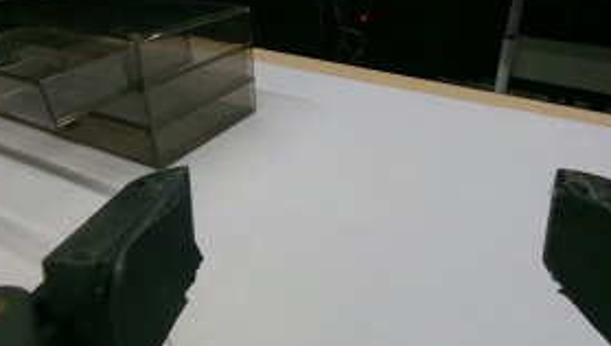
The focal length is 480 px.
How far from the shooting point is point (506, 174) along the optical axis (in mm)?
361

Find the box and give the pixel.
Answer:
[84,66]

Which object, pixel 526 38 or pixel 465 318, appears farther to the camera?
pixel 526 38

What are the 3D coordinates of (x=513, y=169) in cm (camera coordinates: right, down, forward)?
(16.4, -0.3, 36.7)

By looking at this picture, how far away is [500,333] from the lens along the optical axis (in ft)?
0.77

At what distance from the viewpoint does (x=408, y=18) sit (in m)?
2.01

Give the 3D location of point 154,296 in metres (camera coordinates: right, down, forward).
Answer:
(-0.025, 0.020, 0.079)

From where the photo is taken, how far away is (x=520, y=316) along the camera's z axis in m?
0.24

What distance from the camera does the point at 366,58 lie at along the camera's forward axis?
2140 millimetres

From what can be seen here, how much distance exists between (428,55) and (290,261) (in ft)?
6.38

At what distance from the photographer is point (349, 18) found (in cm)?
197.3

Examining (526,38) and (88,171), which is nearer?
(88,171)

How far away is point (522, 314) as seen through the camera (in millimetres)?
243

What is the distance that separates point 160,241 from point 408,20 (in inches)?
82.83

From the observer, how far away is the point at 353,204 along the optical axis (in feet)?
1.09

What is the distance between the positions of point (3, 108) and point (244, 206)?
0.17 metres

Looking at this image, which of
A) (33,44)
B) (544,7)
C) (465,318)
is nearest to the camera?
(465,318)

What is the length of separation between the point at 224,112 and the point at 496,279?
267 mm
